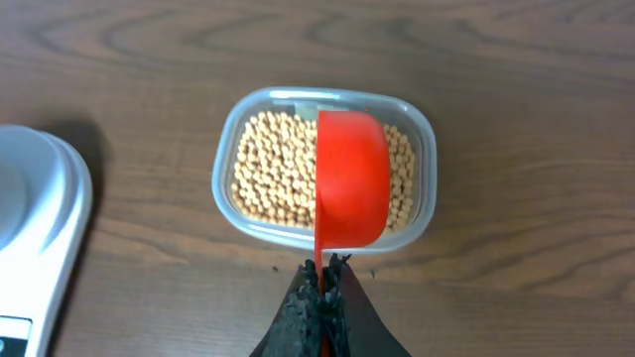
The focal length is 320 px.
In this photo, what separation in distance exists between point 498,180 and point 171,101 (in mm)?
336

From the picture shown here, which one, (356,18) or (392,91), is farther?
(356,18)

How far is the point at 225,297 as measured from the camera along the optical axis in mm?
273

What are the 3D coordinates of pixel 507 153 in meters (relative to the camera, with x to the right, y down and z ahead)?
(0.185, -0.022, 0.306)

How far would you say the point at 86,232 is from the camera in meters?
0.296

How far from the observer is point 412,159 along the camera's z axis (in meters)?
0.250

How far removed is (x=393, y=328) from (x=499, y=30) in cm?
33.3

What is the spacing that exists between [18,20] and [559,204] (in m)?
0.625

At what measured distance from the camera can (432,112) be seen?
323 millimetres

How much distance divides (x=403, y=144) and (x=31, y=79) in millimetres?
409

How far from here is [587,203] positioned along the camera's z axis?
0.941ft

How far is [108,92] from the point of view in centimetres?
34.7

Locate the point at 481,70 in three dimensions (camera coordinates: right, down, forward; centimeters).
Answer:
(17.7, -11.2, 33.8)

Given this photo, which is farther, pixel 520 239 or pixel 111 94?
pixel 111 94

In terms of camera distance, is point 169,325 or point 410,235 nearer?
point 410,235

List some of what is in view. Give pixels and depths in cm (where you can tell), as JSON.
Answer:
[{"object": "beans", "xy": [273, 170], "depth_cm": 24.9}, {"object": "red cup", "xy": [353, 178]}]

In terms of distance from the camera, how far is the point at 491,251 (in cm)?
27.7

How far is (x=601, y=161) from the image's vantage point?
0.299m
